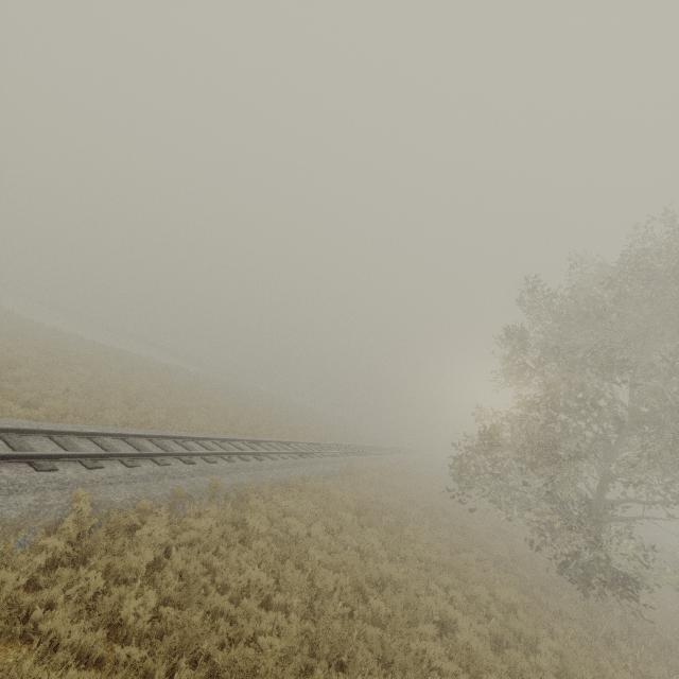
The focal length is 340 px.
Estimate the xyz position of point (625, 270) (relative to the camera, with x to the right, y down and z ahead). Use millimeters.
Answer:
(13238, -3217, 15719)

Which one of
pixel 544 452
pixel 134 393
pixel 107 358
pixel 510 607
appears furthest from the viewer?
pixel 107 358

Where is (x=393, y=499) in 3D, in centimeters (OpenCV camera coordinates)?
(289, 863, 1834)

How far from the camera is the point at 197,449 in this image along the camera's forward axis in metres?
13.3

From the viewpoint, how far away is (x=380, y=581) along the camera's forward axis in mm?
9211

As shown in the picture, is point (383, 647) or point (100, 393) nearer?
point (383, 647)

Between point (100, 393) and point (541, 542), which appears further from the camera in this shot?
point (100, 393)

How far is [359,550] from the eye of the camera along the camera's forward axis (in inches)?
456

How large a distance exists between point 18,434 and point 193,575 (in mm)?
6007

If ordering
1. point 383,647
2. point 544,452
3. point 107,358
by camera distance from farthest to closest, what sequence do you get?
point 107,358, point 544,452, point 383,647

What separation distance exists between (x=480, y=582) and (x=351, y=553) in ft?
16.2

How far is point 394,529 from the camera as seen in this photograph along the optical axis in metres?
14.0

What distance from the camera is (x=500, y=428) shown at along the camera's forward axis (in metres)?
15.3

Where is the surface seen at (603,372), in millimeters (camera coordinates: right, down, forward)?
(10562, 1339, 13602)

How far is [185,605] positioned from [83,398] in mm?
13529

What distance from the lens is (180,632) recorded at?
5191 millimetres

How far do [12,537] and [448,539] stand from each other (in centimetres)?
1566

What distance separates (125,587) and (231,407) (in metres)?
20.8

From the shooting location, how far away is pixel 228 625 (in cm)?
591

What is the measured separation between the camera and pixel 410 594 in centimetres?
908

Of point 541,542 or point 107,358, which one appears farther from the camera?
point 107,358

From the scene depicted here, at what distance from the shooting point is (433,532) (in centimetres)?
1609
